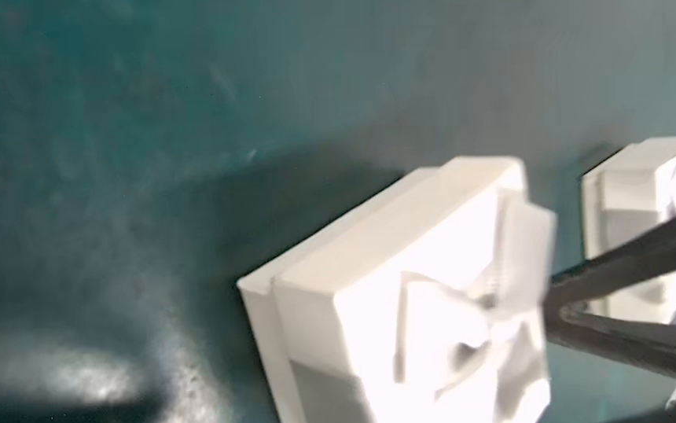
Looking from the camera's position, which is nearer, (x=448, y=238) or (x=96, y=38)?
(x=96, y=38)

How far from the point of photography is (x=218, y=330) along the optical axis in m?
0.113

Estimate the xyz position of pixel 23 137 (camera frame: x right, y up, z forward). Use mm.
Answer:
(-51, 11, 84)

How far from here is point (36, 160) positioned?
8.6 cm

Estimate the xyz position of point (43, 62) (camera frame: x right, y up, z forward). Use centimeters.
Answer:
(-4.8, 2.3, 8.6)

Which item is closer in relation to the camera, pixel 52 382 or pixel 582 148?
pixel 52 382

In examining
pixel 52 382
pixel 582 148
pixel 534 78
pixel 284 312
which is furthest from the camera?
pixel 582 148

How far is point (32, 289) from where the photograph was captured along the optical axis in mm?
86

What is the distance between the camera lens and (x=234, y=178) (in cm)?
11.4

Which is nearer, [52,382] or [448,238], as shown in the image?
[52,382]

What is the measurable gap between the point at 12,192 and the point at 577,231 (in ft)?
0.803

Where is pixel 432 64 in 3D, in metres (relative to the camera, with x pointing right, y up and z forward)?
(0.029, 0.043, 0.167)

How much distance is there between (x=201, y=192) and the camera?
0.356ft

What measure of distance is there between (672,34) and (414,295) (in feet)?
1.191

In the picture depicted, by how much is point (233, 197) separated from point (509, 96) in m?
0.132

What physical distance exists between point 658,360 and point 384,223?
107 millimetres

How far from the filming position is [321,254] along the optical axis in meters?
0.114

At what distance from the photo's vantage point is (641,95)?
32.7 centimetres

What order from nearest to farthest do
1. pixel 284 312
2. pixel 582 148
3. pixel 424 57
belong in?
1. pixel 284 312
2. pixel 424 57
3. pixel 582 148

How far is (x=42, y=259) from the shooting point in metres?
0.087

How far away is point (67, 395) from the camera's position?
9.0 centimetres

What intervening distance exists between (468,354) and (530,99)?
0.412 feet

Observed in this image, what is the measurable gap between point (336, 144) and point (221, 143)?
3.5 centimetres
